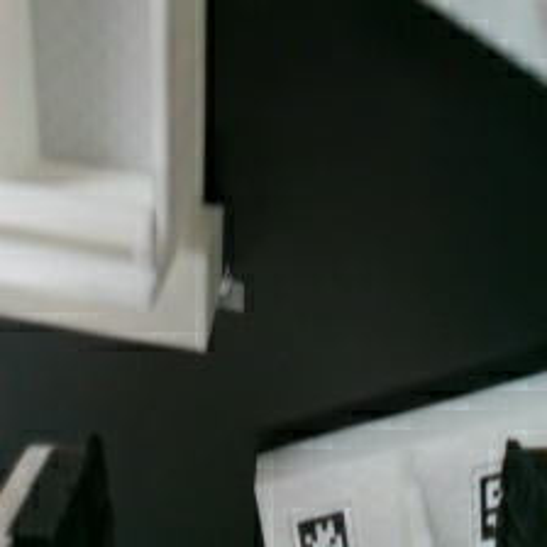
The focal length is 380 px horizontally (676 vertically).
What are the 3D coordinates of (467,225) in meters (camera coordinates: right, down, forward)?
(0.073, -0.009, 0.148)

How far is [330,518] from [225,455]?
4.9cm

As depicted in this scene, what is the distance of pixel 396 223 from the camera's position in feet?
0.489

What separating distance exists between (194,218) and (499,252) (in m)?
0.117

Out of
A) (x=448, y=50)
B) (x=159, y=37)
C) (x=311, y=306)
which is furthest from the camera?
(x=311, y=306)

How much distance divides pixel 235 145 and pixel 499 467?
12.6 centimetres

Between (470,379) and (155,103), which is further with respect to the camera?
(470,379)

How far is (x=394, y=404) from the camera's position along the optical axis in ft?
0.546

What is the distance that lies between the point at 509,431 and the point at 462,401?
0.68 inches

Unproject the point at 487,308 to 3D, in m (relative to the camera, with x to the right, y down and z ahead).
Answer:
(0.084, 0.009, 0.155)

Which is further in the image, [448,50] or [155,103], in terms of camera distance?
[448,50]

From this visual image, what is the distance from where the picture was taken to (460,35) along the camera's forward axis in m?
0.134

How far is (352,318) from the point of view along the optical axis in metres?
0.159

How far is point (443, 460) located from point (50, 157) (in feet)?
0.548

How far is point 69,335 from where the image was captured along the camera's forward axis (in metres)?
0.166

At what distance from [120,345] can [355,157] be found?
0.107 m

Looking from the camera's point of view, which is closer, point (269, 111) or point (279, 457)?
point (269, 111)

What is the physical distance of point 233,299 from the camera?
159 millimetres

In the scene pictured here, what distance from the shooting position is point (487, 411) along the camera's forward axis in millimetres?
155

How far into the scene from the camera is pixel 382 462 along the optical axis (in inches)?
6.20

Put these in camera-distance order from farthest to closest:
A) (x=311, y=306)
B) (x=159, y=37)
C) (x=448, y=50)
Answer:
1. (x=311, y=306)
2. (x=448, y=50)
3. (x=159, y=37)

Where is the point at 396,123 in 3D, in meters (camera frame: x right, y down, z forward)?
(0.044, -0.030, 0.141)

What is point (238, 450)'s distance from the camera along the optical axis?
0.576ft
